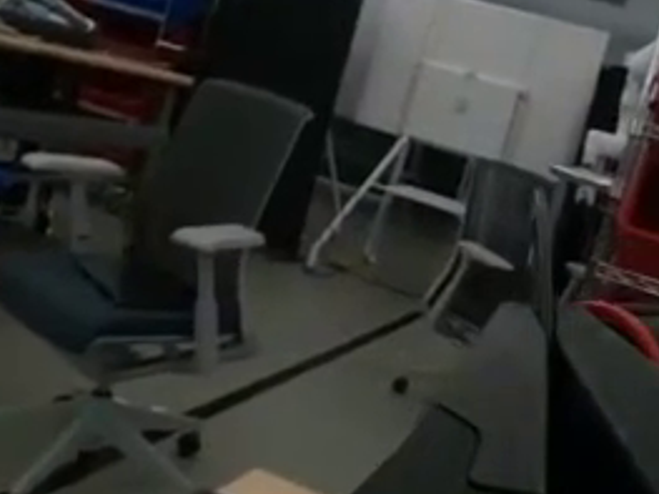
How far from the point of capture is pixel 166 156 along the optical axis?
7.582ft

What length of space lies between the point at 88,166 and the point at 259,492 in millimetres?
1715

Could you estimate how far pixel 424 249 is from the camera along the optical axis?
494.4 cm

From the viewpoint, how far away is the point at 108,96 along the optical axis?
13.250 ft

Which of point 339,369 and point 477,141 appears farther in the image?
point 477,141

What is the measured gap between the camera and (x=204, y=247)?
183.1cm

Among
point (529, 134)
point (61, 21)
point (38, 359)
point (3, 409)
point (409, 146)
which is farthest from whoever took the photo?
point (409, 146)

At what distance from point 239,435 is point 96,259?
2.264ft

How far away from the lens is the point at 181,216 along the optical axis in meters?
2.178

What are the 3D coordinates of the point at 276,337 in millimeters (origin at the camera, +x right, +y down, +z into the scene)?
(-202, 375, 3540)

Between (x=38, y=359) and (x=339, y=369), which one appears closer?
(x=38, y=359)

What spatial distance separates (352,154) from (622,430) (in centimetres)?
500.5

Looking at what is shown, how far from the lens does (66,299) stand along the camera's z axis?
2.009m

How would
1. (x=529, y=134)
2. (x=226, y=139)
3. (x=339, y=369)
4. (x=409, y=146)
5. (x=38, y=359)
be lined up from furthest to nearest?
(x=409, y=146) > (x=529, y=134) > (x=339, y=369) > (x=38, y=359) > (x=226, y=139)

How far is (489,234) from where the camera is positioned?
125.16 inches

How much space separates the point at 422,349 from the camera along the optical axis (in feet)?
12.489

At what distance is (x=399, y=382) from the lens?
3.348m

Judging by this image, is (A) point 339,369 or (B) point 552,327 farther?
(A) point 339,369

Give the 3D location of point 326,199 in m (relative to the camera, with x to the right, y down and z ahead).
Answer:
(0.005, -0.297, 5.093)

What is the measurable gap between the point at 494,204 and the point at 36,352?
1.736m

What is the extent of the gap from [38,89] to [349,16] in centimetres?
162.3

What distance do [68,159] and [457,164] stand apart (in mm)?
2892

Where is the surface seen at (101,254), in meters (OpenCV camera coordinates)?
(-0.616, 0.016, 2.415)
